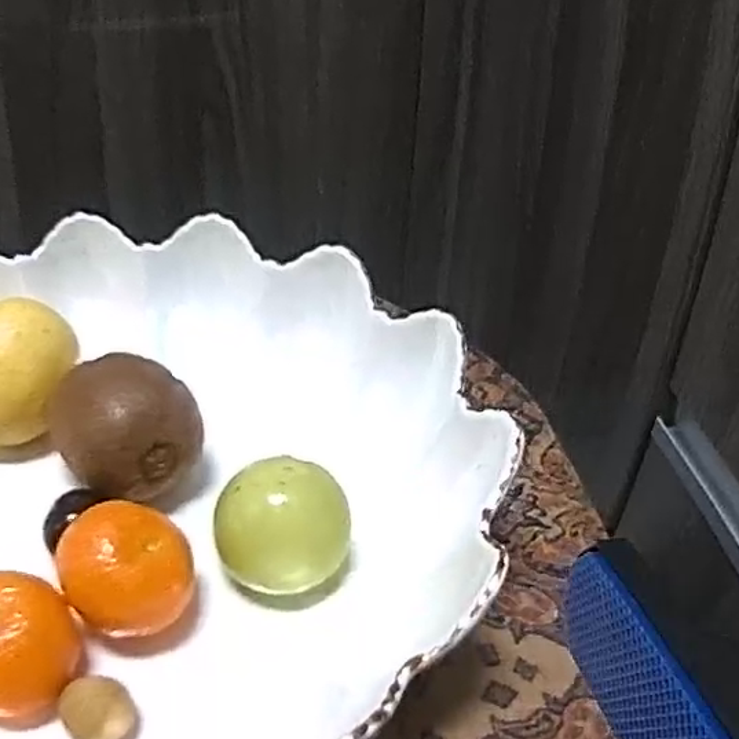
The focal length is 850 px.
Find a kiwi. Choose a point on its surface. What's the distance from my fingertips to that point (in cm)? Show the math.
Where the fingertips would meet: at (256, 543), depth: about 12.9 cm
Kiwi: at (125, 428), depth: about 30.0 cm
Ahead = object depth - fingertip depth = 30.0 - 12.9 = 17.1 cm
Right of the fingertips: about -4.5 cm
Down from the fingertips: about 0.6 cm
Straight-line distance = sqrt(ahead^2 + right^2 + down^2) = sqrt(17.1^2 + (-4.5)^2 + 0.6^2) = 17.7 cm
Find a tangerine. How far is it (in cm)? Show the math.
Position in the image: (125, 570)
Edges: (104, 503), (148, 635)
Size in pixels = sqrt((148 - 104)^2 + (635 - 503)^2) = 139 px
Actual size: about 4.5 cm
Distance from the camera = focal length * actual size / size in pixels = 850 * 4.5 / 139 = 27.5 cm
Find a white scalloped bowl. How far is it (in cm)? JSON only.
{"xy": [263, 701], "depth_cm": 25.1}
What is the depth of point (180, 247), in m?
0.38
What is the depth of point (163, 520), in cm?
27.2
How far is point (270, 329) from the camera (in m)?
0.37
